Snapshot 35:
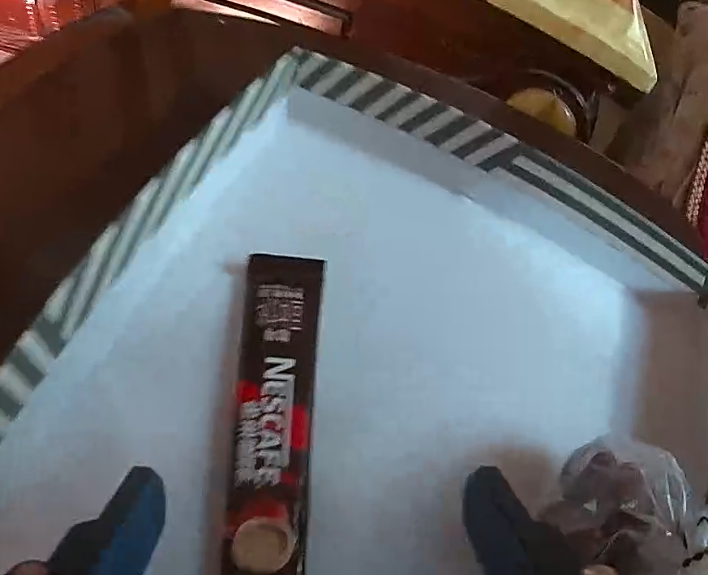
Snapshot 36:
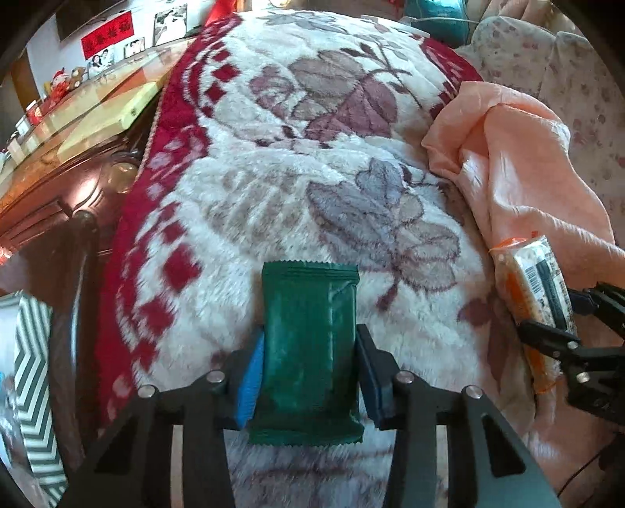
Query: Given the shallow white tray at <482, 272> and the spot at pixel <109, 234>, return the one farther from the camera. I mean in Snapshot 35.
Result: The shallow white tray at <482, 272>.
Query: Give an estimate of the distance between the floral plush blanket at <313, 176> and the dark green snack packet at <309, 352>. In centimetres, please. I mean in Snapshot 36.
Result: Looks like 13.1 centimetres.
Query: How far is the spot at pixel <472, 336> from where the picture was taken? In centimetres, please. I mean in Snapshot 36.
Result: It's about 13.8 centimetres away.
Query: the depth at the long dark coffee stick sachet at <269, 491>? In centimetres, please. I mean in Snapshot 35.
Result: The depth is 12.4 centimetres.
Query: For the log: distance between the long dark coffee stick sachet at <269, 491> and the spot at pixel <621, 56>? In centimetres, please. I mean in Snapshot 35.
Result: About 43.1 centimetres, straight-line.
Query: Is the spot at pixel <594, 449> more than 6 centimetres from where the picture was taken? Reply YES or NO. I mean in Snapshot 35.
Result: YES
